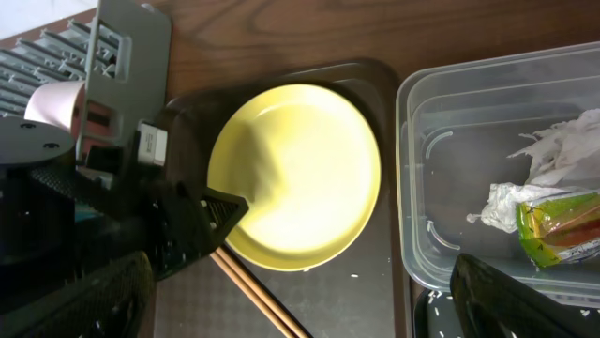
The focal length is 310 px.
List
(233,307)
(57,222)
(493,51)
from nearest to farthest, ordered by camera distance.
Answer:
(57,222)
(493,51)
(233,307)

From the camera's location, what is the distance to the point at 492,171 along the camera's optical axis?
0.823 feet

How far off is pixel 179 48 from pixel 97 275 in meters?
0.41

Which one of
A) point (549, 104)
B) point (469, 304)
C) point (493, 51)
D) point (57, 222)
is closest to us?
point (469, 304)

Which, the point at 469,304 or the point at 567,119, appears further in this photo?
the point at 567,119

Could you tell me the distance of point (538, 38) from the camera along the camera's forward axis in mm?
258

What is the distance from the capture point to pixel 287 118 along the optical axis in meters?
0.33

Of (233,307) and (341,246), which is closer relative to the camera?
(341,246)

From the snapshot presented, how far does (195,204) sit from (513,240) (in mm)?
253

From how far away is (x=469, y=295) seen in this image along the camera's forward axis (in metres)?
0.09

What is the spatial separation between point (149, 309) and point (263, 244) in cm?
16.7

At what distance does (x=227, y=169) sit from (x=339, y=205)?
0.450ft

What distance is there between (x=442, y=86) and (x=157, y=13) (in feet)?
1.27

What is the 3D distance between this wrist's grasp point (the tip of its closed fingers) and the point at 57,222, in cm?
14.9

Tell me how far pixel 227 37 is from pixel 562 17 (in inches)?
13.53

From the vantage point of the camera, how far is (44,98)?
31.3cm

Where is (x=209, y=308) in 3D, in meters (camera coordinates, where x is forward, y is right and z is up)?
(0.331, -0.096, -0.154)

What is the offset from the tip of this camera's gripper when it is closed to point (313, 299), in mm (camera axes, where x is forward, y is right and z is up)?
(196, 16, -91)

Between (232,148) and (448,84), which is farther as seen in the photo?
(232,148)

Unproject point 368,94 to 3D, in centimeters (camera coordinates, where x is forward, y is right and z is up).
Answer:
(30.5, 7.2, 7.3)

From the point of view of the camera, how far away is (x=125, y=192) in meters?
0.23

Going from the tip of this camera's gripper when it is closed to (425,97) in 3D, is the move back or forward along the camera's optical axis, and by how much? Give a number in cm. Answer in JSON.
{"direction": "forward", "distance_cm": 10.4}

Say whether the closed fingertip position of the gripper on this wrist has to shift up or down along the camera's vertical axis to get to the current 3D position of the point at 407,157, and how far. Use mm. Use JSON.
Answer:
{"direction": "up", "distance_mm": 41}

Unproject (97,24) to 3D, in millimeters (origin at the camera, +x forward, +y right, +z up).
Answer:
(332, -221, 157)

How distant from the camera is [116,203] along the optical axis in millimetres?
216

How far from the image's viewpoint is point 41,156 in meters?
0.15

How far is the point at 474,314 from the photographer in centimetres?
8.3
